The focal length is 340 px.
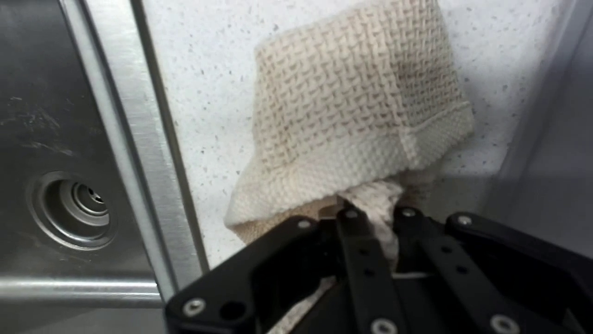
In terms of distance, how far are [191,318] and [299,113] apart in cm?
8.4

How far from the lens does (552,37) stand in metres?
0.175

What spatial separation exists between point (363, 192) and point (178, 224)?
16.9cm

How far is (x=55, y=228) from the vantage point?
1.468ft

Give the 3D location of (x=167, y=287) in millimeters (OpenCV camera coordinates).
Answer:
(-112, 104, 285)

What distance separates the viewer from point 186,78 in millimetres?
207

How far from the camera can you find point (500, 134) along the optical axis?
202mm

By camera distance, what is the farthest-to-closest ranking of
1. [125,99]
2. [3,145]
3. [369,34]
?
1. [3,145]
2. [125,99]
3. [369,34]

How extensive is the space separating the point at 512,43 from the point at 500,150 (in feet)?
0.204

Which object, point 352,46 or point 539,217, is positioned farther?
point 539,217

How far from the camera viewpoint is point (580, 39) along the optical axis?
0.172 m

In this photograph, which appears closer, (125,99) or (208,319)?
(208,319)

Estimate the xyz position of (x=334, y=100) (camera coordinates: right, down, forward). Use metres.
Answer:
(0.014, -0.024, 0.132)

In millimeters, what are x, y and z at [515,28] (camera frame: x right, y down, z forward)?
(114, -71, 179)

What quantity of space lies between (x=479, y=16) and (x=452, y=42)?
0.056ft

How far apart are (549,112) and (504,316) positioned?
16.2 cm

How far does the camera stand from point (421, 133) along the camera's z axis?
13.6 centimetres

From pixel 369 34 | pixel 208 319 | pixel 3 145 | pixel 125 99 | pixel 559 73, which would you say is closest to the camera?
pixel 208 319

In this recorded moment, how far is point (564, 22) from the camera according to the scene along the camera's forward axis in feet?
0.549

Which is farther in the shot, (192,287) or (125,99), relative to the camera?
(125,99)

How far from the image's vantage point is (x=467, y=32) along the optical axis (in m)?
0.181

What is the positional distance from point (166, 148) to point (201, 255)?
0.300 feet

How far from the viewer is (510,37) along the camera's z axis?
0.181 meters
